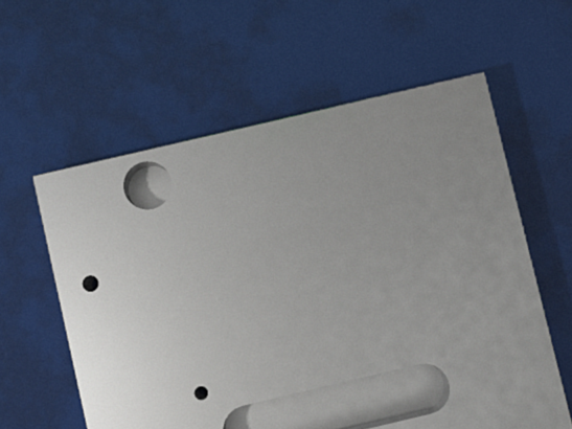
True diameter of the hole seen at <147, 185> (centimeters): 2
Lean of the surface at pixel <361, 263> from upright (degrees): 90
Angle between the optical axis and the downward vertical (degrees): 6
